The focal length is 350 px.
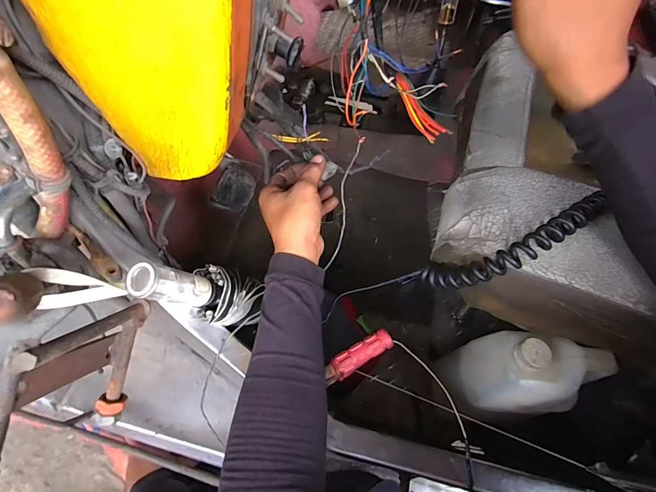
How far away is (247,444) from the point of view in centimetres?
27.9

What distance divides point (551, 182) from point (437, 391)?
1.268 ft

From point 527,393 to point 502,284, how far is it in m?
0.14

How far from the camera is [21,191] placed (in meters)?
0.24

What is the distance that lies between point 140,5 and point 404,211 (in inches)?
28.71

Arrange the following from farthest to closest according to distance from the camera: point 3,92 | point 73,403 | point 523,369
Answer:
1. point 73,403
2. point 523,369
3. point 3,92

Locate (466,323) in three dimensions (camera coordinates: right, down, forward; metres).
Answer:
(0.260, 0.146, 0.650)

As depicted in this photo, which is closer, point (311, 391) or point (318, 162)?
point (311, 391)

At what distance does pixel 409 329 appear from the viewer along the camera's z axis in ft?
2.10

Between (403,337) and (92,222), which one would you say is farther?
(403,337)

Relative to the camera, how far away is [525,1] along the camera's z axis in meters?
0.20

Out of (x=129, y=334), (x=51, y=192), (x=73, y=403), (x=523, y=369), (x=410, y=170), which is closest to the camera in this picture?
(x=51, y=192)

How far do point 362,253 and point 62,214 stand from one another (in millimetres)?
549

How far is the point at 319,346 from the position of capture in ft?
1.14

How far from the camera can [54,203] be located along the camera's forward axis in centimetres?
24.8

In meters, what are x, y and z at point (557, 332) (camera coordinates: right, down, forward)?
(0.249, 0.093, 0.375)

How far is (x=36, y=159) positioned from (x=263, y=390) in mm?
237

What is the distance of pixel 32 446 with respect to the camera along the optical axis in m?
1.01

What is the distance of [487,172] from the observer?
1.307 ft

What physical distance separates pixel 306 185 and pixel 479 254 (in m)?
0.20

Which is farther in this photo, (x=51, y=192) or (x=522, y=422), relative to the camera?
(x=522, y=422)

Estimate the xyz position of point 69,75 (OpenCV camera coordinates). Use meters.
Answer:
(-0.177, -0.117, 0.237)

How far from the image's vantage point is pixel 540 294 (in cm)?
33.8
